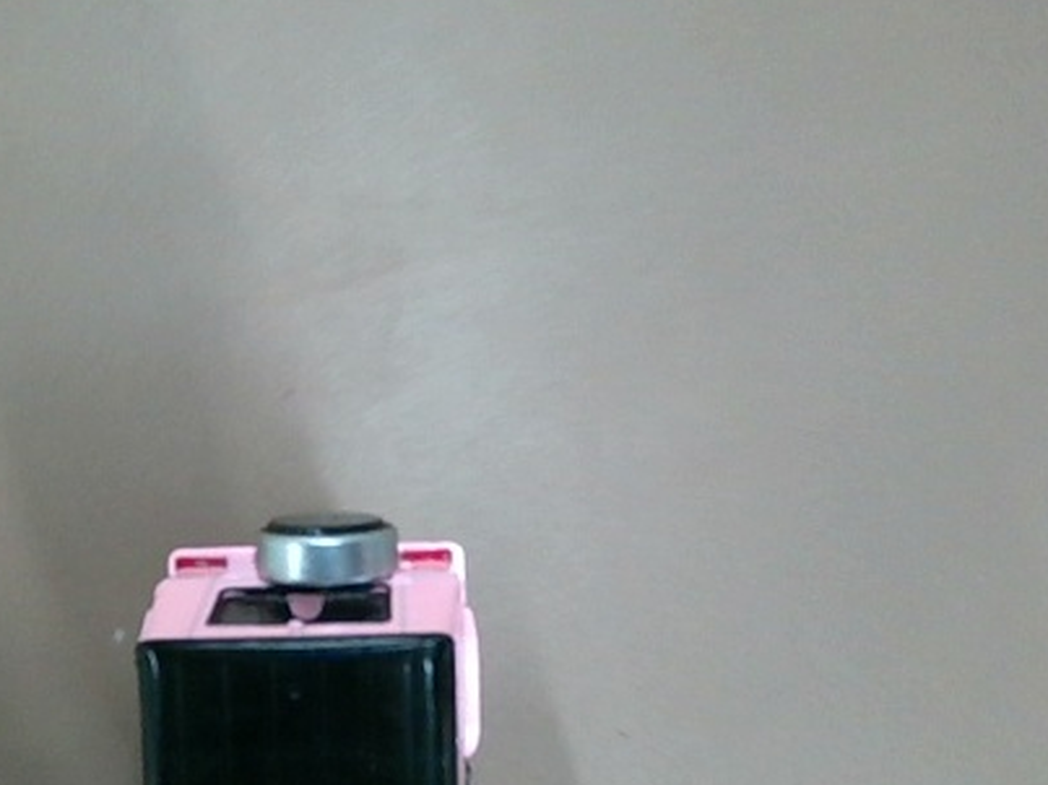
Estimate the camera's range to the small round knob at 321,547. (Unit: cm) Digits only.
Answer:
15.2
